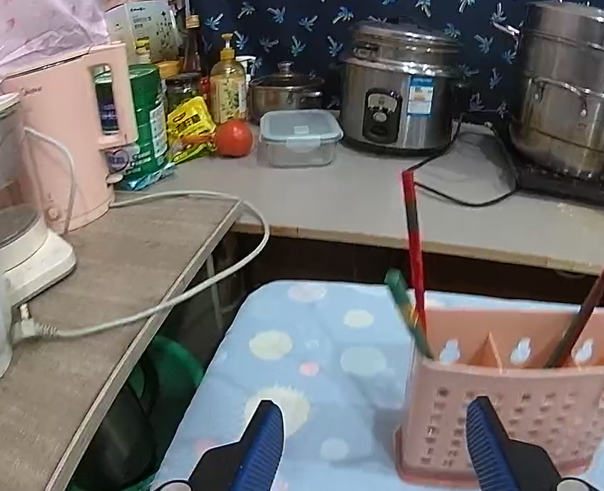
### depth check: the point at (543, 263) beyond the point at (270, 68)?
no

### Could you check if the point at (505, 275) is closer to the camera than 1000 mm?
yes

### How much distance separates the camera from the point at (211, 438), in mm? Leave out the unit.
371

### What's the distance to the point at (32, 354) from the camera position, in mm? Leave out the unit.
371

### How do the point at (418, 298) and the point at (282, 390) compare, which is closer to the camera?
point at (418, 298)

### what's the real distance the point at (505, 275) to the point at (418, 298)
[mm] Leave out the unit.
417

